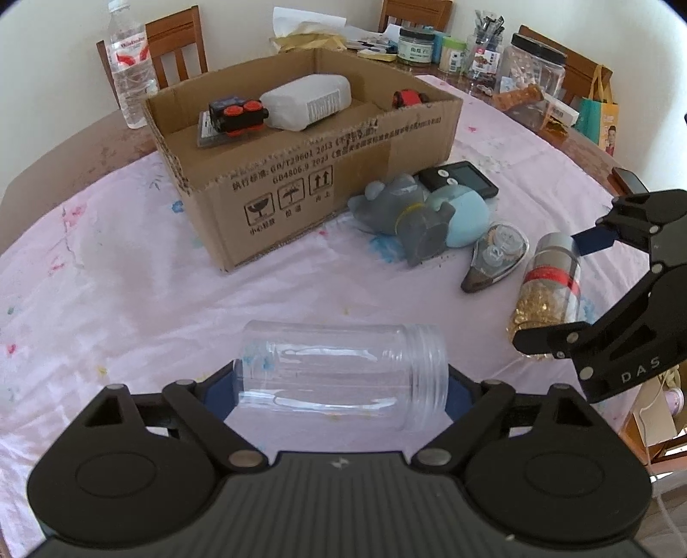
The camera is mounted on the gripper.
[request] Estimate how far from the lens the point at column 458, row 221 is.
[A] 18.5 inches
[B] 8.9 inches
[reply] B
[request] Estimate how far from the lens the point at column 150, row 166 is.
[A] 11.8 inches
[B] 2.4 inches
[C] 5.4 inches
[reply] A
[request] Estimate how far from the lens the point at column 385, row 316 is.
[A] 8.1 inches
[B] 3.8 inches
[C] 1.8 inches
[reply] A
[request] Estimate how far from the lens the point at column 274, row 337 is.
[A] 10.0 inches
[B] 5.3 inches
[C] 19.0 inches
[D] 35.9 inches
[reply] B
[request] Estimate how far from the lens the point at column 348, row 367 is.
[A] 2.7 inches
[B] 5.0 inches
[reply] B
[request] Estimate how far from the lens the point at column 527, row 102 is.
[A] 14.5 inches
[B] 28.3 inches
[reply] A
